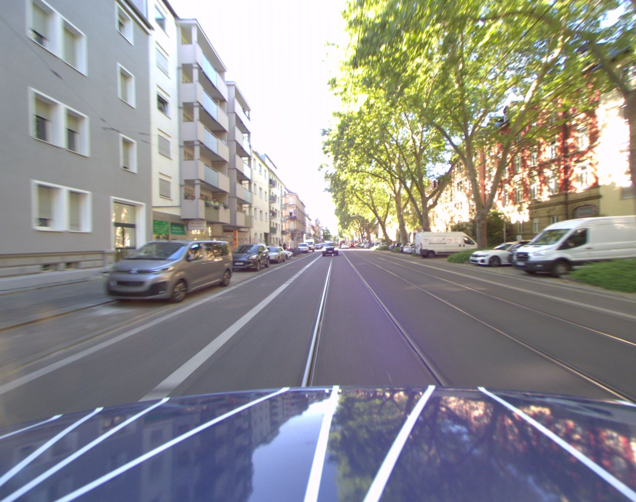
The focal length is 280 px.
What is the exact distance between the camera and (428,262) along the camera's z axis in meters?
20.5

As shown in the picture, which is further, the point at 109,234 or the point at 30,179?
the point at 109,234

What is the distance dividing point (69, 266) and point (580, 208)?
35.2 metres

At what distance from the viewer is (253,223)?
33.3 m

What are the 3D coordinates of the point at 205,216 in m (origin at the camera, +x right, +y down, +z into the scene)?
(-8.16, -2.54, 21.27)

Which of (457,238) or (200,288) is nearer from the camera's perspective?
(200,288)

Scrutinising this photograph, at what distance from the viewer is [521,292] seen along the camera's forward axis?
28.6 feet

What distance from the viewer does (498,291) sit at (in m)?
8.72

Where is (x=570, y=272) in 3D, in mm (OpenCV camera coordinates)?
(10056, 864, 10631)

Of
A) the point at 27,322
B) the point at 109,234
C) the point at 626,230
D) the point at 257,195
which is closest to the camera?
the point at 27,322

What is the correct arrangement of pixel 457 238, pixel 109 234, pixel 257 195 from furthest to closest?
1. pixel 257 195
2. pixel 457 238
3. pixel 109 234

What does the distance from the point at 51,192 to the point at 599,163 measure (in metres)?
34.3

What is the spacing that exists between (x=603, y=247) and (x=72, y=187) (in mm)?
21610

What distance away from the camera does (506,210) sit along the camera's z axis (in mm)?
33062

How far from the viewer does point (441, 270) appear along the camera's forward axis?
15.2 meters

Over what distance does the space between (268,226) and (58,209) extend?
1353 inches

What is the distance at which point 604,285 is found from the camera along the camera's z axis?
8.35 m

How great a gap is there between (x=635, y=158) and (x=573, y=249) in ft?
11.9

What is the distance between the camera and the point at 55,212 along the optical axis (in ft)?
39.0

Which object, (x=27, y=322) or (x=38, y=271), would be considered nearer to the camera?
(x=27, y=322)

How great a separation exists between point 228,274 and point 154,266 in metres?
3.80

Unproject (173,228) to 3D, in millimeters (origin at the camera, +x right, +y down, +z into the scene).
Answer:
(-9827, -1573, 20147)

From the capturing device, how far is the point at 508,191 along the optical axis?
33678 mm
